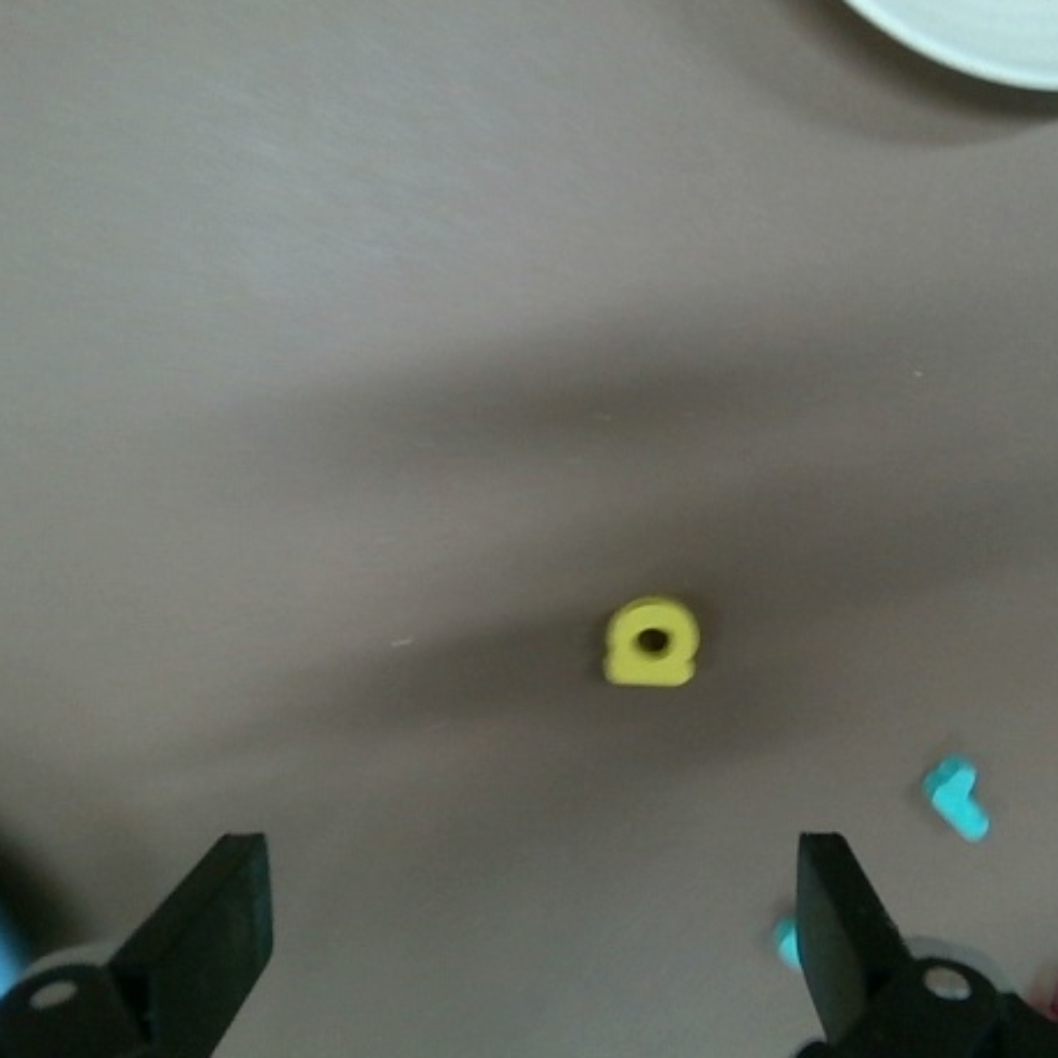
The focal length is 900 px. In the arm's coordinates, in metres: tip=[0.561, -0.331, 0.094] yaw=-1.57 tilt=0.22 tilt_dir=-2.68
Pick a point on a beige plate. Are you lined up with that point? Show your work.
Beige plate: at (1047, 5)
Where the gripper would land: (519, 625)
Error right in the image ≈ 0.141 m
Error up in the image ≈ 0.163 m
Image right, in the arm's axes = (cos(yaw), sin(yaw)) = (cos(-1.57), sin(-1.57)) = (0.001, -1.000)
Image up, in the arm's axes = (-sin(yaw), cos(yaw)) = (1.000, 0.001)
Move = error right × image right + error up × image up = 0.141 × (0.001, -1.000) + 0.163 × (1.000, 0.001) = (0.163, -0.141) m
Target = tip + move = (0.561, -0.331) + (0.163, -0.141) = (0.724, -0.472) m
Length of the move = √(0.163² + (-0.141)²) = 0.216 m
Lined up (within 0.02 m)? 0.216 ≥ 0.02, so no
